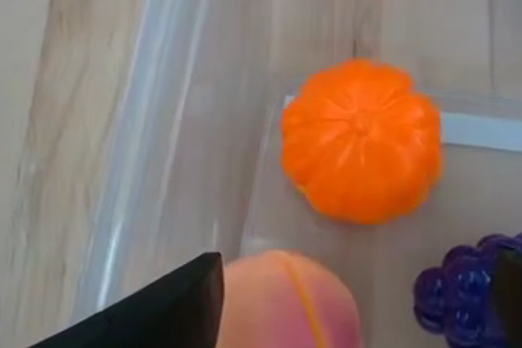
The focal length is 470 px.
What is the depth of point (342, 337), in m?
0.12
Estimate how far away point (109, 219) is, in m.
0.17
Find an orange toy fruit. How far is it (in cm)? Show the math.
Position in the image: (358, 125)
Edge pixels: (361, 60), (361, 224)
Apparent size = 224 − 60 = 164 px
Actual size ≈ 5.2 cm
Distance from the camera = focal length × actual size ÷ apparent size = 470 × 5.2 ÷ 164 = 14.9 cm
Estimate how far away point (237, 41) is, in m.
0.18
